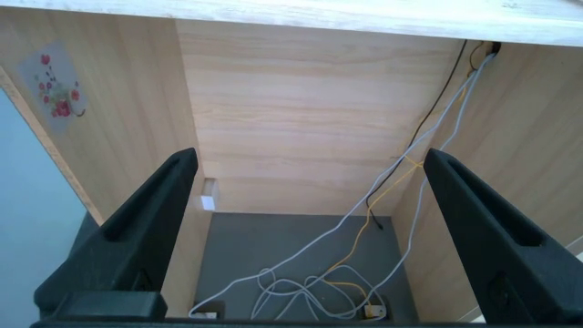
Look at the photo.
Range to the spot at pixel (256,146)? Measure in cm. 90.3 centimeters
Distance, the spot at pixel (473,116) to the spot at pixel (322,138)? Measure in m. 0.392 meters
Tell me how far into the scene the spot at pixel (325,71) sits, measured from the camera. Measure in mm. 735 millimeters
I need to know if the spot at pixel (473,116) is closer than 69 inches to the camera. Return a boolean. true
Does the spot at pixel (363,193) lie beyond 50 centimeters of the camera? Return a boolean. true
